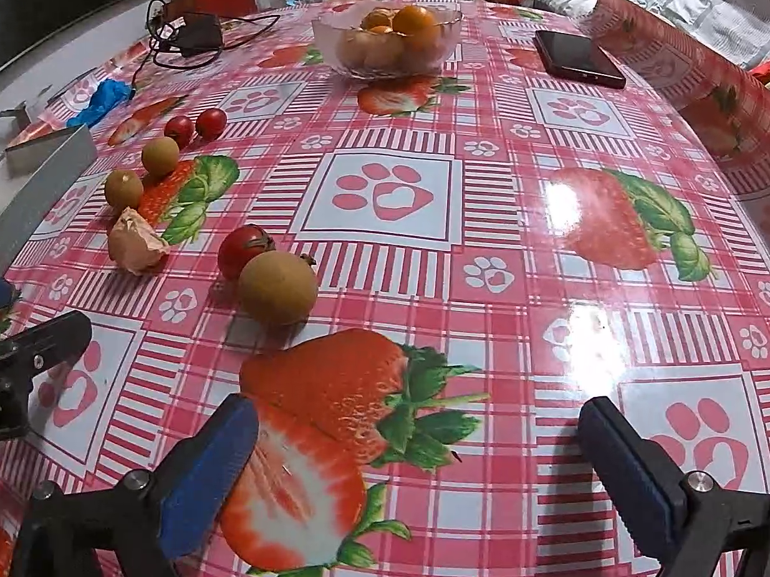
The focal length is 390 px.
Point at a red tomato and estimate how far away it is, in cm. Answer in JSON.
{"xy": [247, 240], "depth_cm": 13.2}
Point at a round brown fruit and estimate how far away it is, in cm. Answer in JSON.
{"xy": [279, 285], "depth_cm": 11.8}
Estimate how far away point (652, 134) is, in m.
0.231
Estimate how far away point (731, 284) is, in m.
0.143
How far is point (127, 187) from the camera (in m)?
0.167
